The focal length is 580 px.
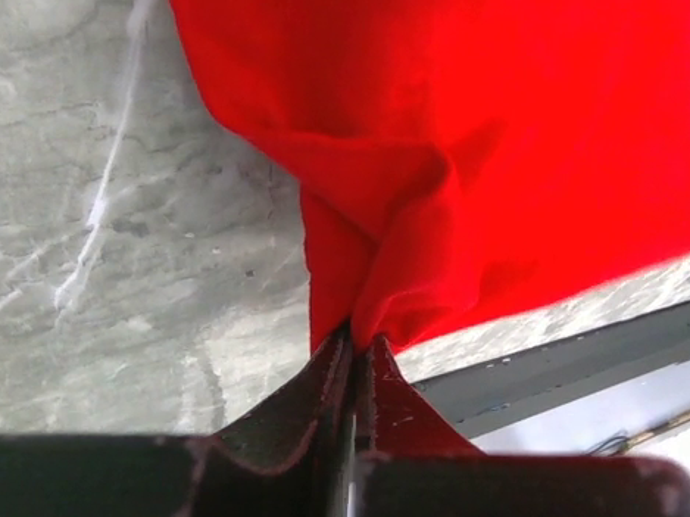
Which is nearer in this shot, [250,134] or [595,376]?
[250,134]

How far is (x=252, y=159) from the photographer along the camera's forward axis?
0.133m

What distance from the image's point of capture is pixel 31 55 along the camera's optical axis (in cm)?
9.8

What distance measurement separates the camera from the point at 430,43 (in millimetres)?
119

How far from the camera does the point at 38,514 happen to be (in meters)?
0.032

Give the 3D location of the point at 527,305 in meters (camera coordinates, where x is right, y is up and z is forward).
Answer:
(0.065, -0.017, 0.201)

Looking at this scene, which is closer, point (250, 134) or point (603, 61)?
point (250, 134)

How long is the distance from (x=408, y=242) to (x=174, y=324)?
0.259ft

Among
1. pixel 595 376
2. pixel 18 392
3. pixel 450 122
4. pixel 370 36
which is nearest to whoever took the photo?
pixel 370 36

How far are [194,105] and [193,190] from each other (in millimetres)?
23

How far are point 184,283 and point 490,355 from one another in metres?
0.187

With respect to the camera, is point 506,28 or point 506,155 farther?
point 506,155

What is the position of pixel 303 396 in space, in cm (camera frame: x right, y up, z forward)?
(-0.7, -2.3, 9.6)

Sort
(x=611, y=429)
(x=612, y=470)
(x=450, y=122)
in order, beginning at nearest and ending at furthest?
(x=612, y=470) < (x=450, y=122) < (x=611, y=429)

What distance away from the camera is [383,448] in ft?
0.243

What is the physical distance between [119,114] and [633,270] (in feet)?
0.603

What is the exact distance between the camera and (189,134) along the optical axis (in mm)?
122

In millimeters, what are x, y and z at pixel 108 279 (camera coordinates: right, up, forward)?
(-59, -5, 148)

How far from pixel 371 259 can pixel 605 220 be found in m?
0.092

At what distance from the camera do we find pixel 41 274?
139 mm

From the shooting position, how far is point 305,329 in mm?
203

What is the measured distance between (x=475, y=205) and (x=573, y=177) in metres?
0.034

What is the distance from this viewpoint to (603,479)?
31 mm
